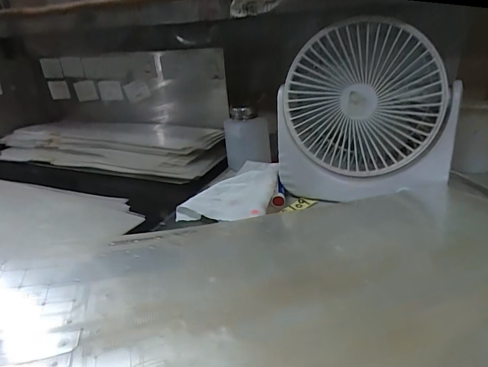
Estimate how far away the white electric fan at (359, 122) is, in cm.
40.8
